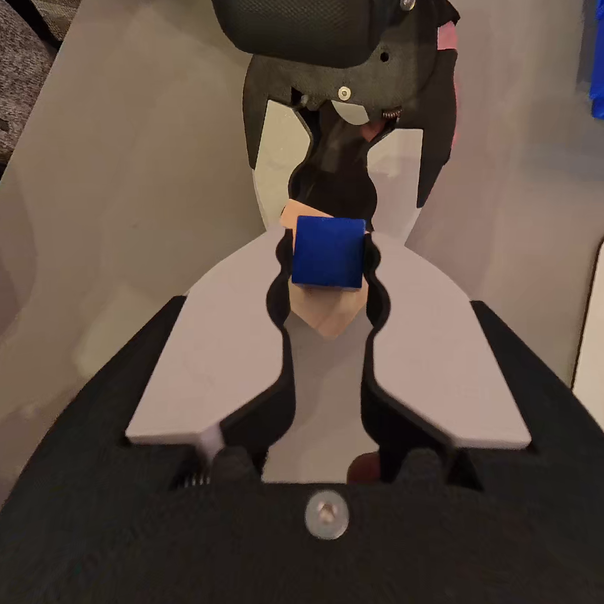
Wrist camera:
Judging by eye, the point at x=182, y=119 is 26 cm from the camera.
The range from the camera to the point at x=322, y=189 is 25 cm.
The distance of the point at x=20, y=414 from the small blue cube near x=327, y=251 is about 24 cm.
The small blue cube near x=327, y=251 appears at a camera distance of 13 cm.
A straight line from the point at x=346, y=169 to the point at x=322, y=189 would be 2 cm long.
The segment joining the point at x=391, y=200 and the point at x=567, y=51 has a length of 21 cm.
In this photo, of the point at x=567, y=51 and the point at x=391, y=200, the more distant one is the point at x=567, y=51.
The point at x=20, y=414 has a depth from the camera of 25 cm.
